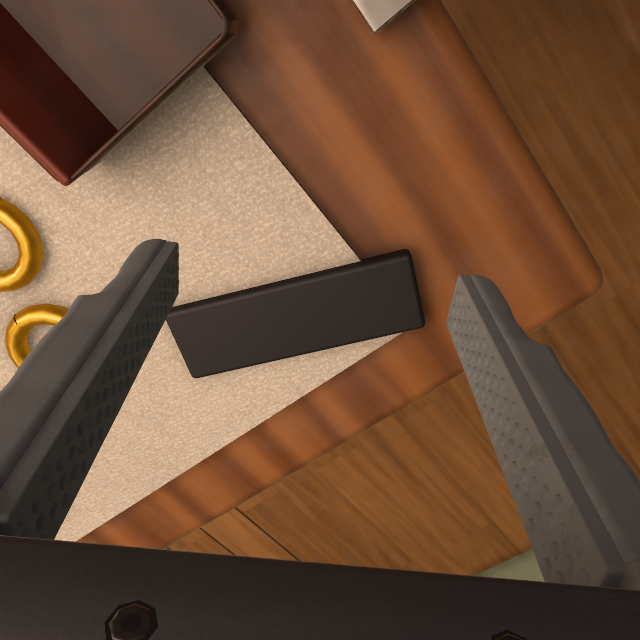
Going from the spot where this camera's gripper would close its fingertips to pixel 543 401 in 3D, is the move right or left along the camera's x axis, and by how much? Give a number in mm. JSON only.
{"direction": "right", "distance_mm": 45}

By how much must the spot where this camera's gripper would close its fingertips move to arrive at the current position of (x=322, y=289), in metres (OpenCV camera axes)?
(0.003, -0.010, 0.223)

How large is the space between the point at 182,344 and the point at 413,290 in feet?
0.56

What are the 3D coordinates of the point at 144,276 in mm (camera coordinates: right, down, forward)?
(-43, -11, 140)

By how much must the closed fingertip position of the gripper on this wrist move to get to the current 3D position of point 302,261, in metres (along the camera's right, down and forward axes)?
(-0.011, -0.029, 0.221)

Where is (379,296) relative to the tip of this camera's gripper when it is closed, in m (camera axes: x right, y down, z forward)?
(0.042, -0.006, 0.225)

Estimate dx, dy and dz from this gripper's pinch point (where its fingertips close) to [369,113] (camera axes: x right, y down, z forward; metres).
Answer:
(0.031, -0.116, 0.180)

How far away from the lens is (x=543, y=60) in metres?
1.06

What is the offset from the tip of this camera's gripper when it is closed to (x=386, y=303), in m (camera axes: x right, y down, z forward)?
(0.047, -0.001, 0.227)

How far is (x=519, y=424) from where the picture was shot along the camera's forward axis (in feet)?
0.37

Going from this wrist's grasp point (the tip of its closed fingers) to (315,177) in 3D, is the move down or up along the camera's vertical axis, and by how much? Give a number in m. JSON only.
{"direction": "up", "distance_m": 0.082}

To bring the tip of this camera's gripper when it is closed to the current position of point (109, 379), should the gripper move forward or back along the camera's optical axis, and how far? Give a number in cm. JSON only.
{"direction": "back", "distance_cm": 5.7}

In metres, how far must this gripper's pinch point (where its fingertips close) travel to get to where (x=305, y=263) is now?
0.22

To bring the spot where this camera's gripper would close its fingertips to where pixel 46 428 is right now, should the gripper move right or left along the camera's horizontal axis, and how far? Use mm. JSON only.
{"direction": "left", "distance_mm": 42}

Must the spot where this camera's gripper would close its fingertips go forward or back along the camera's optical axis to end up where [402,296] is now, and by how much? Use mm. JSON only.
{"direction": "forward", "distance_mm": 225}

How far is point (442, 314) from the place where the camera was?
1.362 ft

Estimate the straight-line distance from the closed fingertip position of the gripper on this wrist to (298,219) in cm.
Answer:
21.4

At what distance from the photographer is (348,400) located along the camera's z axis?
0.45 meters

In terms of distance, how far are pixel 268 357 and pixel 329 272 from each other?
0.08 m

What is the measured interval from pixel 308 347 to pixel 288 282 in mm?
53
